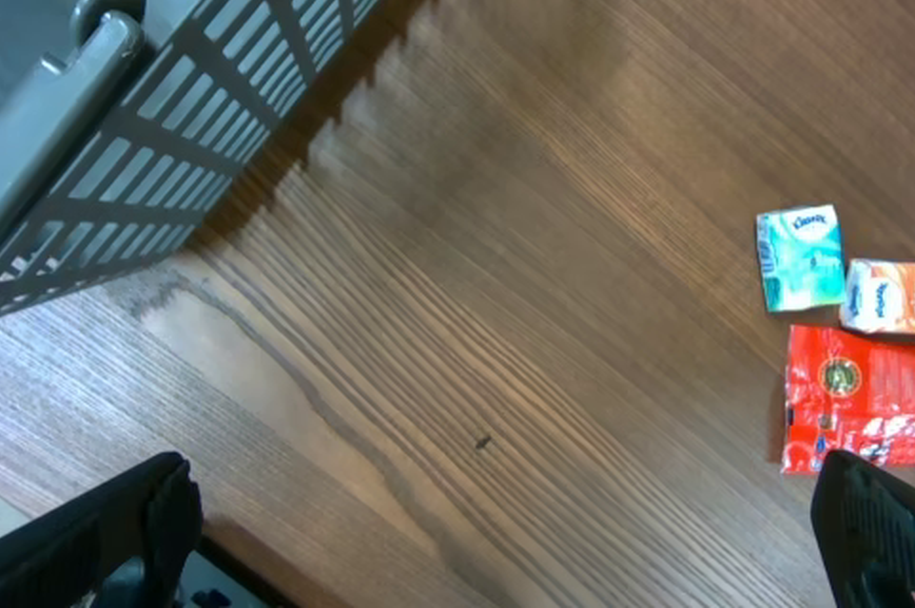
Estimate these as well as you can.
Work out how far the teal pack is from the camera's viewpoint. 438 millimetres
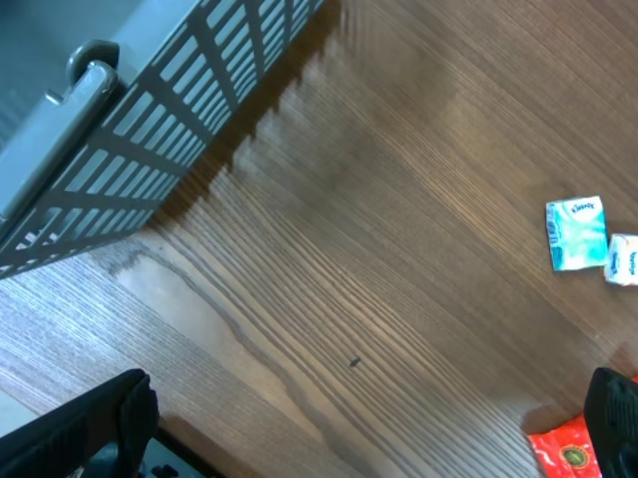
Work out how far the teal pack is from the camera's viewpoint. 438 millimetres
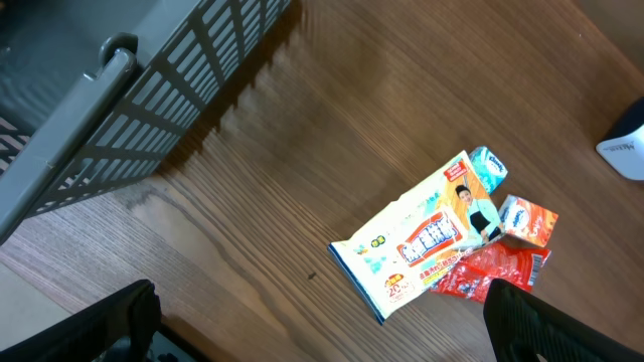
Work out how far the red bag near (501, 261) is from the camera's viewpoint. 439 millimetres
